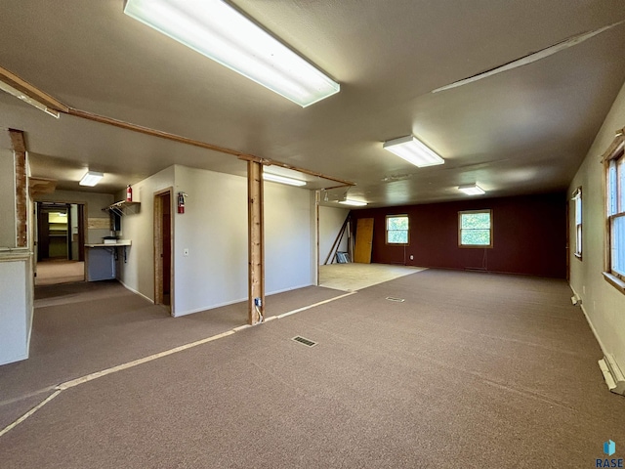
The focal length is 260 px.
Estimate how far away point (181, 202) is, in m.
4.137
